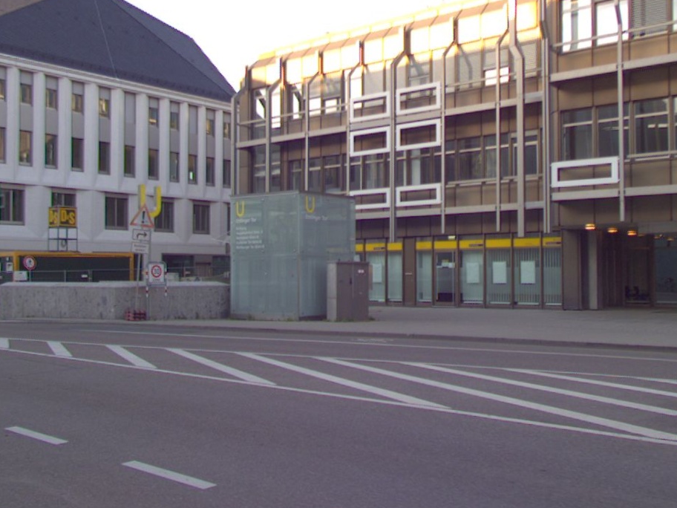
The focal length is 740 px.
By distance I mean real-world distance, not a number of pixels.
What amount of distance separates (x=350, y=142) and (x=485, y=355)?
21.2m

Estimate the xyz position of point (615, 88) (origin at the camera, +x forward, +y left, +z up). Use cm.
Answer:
(2501, -938, 548)

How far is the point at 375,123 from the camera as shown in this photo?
3289 centimetres

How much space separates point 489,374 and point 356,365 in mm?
2217

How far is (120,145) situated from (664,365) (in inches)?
1526

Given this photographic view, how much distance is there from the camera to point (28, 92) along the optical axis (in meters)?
41.5

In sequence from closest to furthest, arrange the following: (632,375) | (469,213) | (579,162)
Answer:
(632,375)
(579,162)
(469,213)

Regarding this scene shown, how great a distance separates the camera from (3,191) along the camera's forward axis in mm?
39938

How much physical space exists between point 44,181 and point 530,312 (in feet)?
90.7

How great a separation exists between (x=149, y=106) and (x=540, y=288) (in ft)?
94.2

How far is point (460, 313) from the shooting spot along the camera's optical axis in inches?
1171

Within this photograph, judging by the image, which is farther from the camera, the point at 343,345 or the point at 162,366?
the point at 343,345

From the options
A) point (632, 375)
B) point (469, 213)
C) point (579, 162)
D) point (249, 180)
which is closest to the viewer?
point (632, 375)

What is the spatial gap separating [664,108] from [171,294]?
17.9 m

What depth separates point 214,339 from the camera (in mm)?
17676

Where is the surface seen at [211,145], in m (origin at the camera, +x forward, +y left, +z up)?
(50.32, 8.64, 7.17)

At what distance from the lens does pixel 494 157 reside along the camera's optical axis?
3165 cm

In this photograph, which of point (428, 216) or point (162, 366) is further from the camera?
point (428, 216)

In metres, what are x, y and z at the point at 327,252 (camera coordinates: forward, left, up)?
(24.56, 0.35, 0.07)

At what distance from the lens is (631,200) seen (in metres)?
24.5

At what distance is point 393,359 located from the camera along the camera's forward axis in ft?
42.1

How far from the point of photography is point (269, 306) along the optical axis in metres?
24.4

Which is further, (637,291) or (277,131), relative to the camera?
(277,131)
